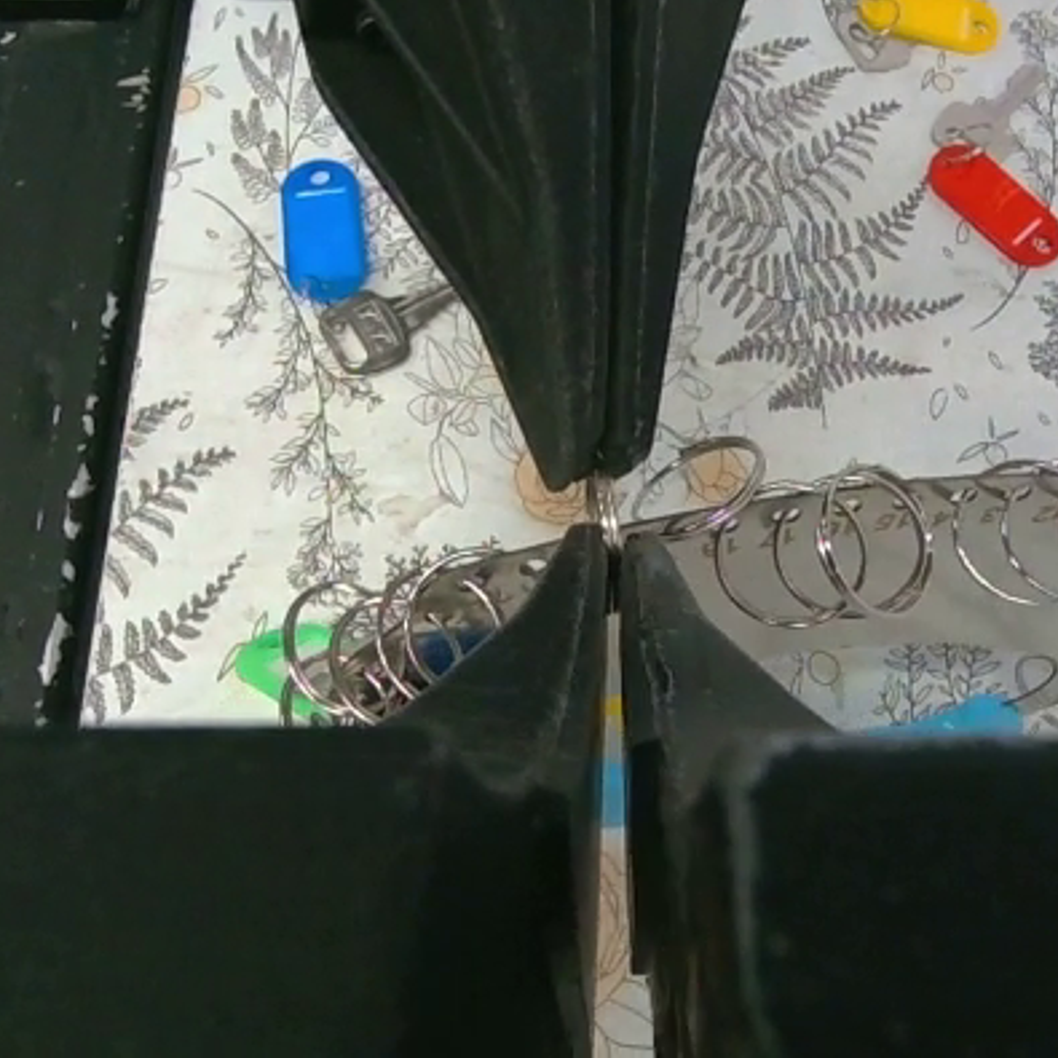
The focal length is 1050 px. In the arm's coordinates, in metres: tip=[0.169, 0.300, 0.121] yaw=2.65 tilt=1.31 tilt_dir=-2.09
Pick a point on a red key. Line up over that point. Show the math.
Red key: pixel (965, 175)
Spot straight below the gripper: (581, 704)
Gap right in the picture ≈ 0.115 m
Gap up in the picture ≈ 0.159 m
Picture right, in the arm's axes = (cos(yaw), sin(yaw)) = (cos(2.65), sin(2.65)) = (-0.882, 0.472)
Picture up, in the arm's axes = (-sin(yaw), cos(yaw)) = (-0.472, -0.882)
Move = gap right × picture right + gap up × picture up = 0.115 × (-0.882, 0.472) + 0.159 × (-0.472, -0.882) = (-0.176, -0.086) m
Goal = tip + move = (0.169, 0.300) + (-0.176, -0.086) = (-0.007, 0.214) m
Distance to move = √((-0.176)² + (-0.086)²) = 0.196 m
Lined up already (within 0.02 m)? 0.196 ≥ 0.02, so no
